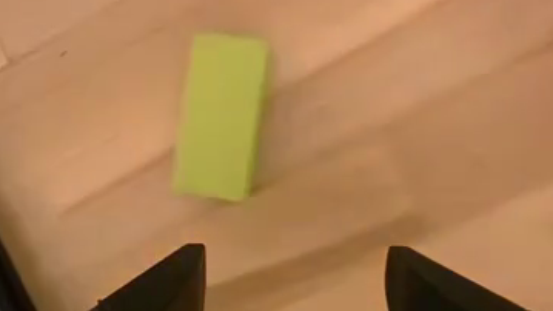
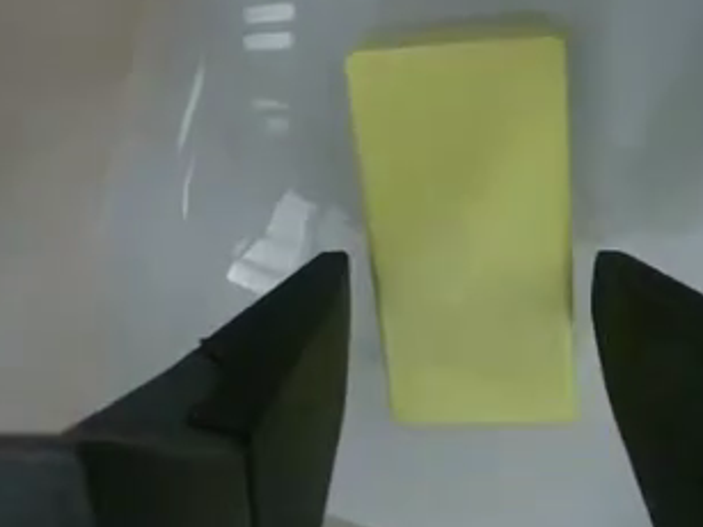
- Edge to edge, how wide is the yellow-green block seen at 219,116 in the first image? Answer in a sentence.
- To fit around the yellow-green block seen at 219,116 in the first image, the fingers should spread 0.031 m.
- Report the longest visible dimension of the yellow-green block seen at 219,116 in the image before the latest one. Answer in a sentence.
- The object referred to as the yellow-green block seen at 219,116 in the image before the latest one is roughly 0.063 m long.
